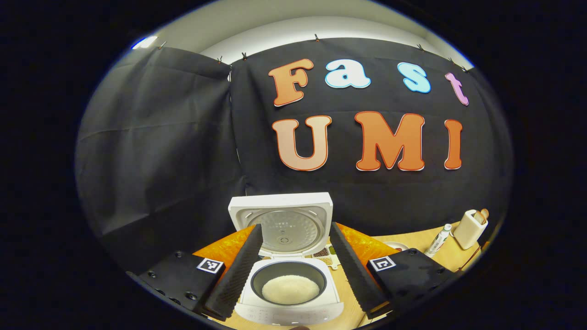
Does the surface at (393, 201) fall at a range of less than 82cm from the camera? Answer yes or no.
yes
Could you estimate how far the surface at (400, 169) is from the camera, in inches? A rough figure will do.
approx. 22in
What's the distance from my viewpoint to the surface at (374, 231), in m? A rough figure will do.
approx. 0.65m
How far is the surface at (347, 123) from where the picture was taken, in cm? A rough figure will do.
approx. 64cm
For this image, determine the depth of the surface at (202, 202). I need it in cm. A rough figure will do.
approx. 65cm
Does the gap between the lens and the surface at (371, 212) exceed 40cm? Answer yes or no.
yes
